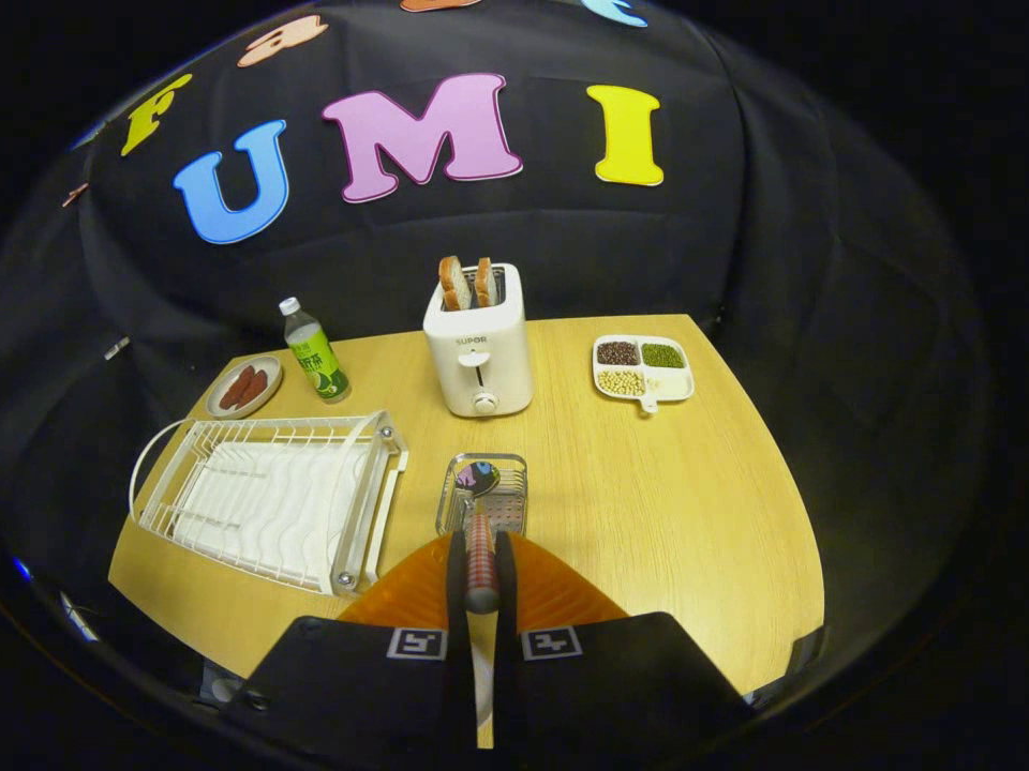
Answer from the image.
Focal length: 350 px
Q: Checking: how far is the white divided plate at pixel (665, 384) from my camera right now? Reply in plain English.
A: I'd say 43.2 centimetres.
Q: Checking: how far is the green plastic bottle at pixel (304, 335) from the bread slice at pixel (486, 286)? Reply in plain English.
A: Best guess: 26.7 centimetres.
